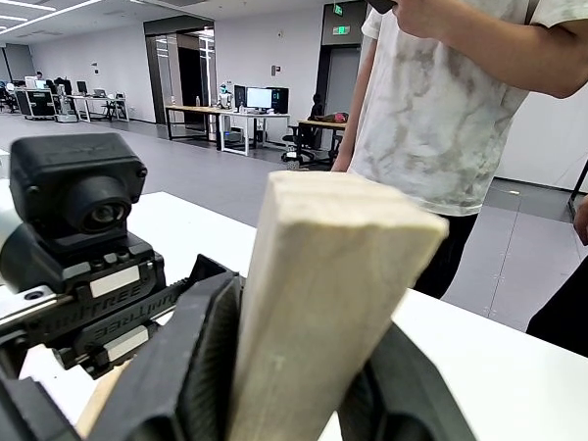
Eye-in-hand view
Euclidean the upright leg at <314, 313>–the spot at pixel <373, 363> (cm): 1.8
the spot at pixel <51, 153> camera distance (cm): 12.2
lens-to-upright leg at <314, 313> distance (cm): 5.5
